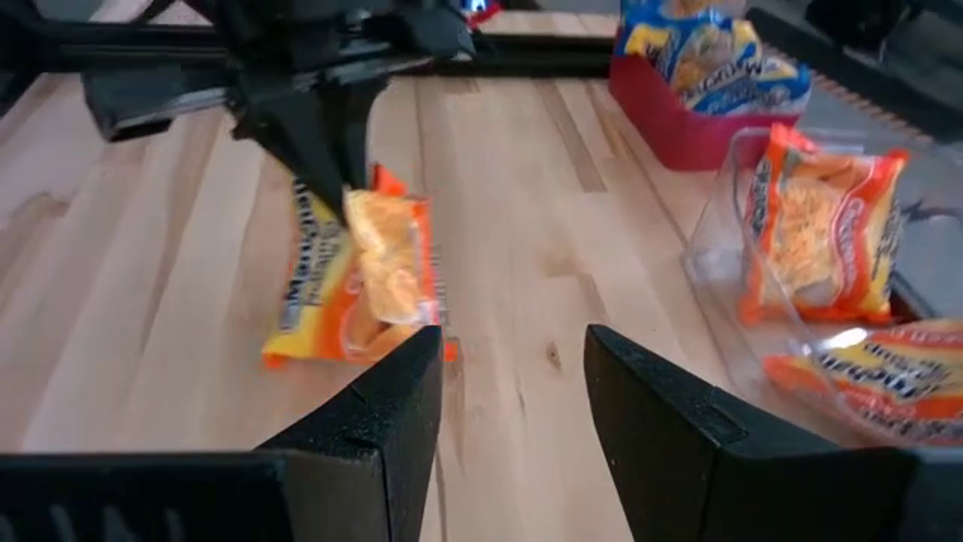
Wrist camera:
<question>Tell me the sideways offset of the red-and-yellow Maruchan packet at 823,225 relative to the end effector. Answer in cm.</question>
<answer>right 23.0</answer>
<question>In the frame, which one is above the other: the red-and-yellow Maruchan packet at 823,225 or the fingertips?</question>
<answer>the red-and-yellow Maruchan packet at 823,225</answer>
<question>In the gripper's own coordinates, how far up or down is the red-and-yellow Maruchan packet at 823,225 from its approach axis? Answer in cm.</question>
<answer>down 3.5</answer>
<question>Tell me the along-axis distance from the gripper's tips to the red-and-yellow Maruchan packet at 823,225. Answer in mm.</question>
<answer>234</answer>
